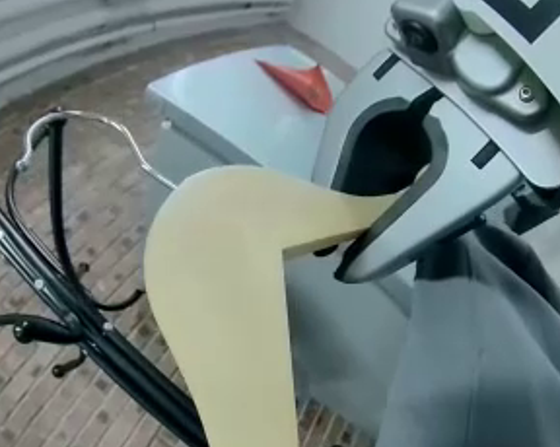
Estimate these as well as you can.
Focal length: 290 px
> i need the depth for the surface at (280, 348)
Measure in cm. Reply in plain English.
Relative to the camera, the surface at (280, 348) sits at a depth of 9.1 cm.
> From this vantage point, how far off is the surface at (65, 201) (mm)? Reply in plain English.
The z-distance from the camera to the surface at (65, 201) is 877 mm.
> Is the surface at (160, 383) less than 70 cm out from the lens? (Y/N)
Y
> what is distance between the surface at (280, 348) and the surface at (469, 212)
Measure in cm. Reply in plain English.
The straight-line distance between the surface at (280, 348) and the surface at (469, 212) is 9.3 cm.
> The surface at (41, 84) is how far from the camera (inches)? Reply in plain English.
From where the picture was taken, the surface at (41, 84) is about 45.0 in away.
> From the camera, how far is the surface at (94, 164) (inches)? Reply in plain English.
In camera coordinates, the surface at (94, 164) has a depth of 40.1 in.
